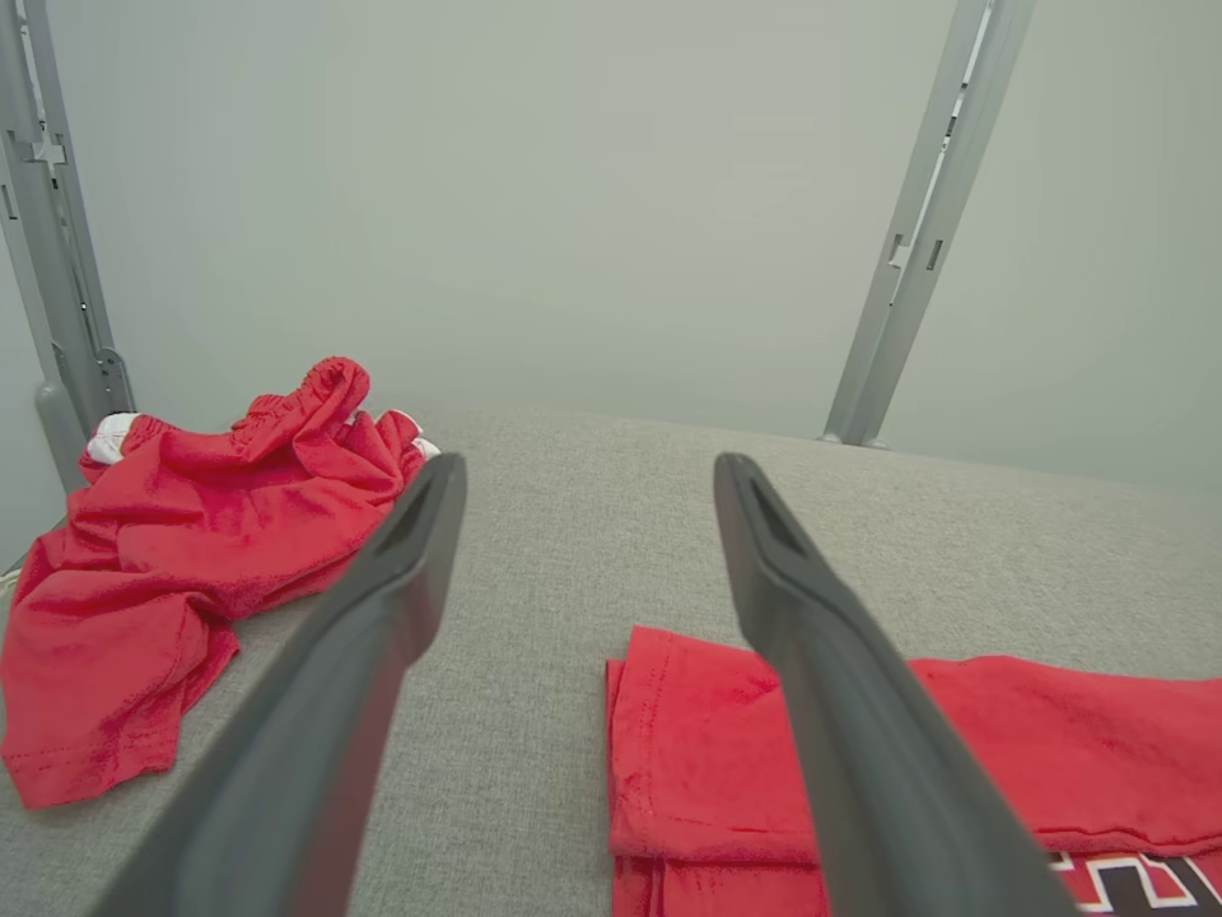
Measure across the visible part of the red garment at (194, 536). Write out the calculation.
Actual size ≈ 23.8 cm
Endpoints: (1, 754), (350, 361)
Size in pixels = √((350 - 1)² + (754 - 361)²) = 526 px
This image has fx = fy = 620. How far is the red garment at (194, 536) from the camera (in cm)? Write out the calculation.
Depth = focal length × actual size / size in pixels = 620 × 23.8 / 526 = 28.1 cm
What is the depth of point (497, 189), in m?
0.71
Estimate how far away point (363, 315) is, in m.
0.79
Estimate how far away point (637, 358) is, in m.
0.80
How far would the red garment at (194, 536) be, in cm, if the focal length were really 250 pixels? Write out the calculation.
Depth = focal length × actual size / size in pixels = 250 × 23.8 / 526 = 11.3 cm
